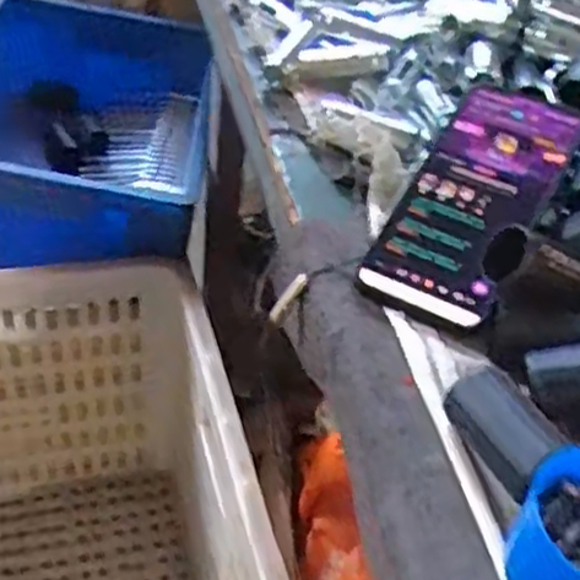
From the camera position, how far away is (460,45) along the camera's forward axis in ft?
2.21

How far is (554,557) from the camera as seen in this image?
1.157ft

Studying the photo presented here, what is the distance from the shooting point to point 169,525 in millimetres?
1084

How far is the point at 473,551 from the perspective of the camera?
38.5cm

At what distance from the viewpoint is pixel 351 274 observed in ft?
1.68

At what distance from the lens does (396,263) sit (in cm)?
50.3

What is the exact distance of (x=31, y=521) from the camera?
1078mm

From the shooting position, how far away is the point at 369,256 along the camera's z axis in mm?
508

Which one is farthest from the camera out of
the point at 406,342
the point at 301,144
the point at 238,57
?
the point at 238,57

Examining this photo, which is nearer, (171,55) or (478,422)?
(478,422)

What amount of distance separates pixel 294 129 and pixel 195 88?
52.2 cm

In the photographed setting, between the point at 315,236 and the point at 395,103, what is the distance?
0.15 m

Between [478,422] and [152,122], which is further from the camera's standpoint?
[152,122]

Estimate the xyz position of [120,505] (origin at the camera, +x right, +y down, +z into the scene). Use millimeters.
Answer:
(-212, 270, 1094)

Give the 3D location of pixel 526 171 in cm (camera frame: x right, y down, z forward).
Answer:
(14.0, -7.0, 52.7)

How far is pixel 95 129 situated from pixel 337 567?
0.63 metres

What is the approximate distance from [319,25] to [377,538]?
43.8 centimetres

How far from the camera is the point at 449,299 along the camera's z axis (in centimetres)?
49.3

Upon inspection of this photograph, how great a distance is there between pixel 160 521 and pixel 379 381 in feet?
2.31

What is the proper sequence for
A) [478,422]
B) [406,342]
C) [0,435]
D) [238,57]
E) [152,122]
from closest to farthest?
[478,422], [406,342], [238,57], [0,435], [152,122]

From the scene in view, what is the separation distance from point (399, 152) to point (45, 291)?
1.493ft

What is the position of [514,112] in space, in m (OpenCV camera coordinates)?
(0.137, -0.109, 0.547)

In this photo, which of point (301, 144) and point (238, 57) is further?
point (238, 57)
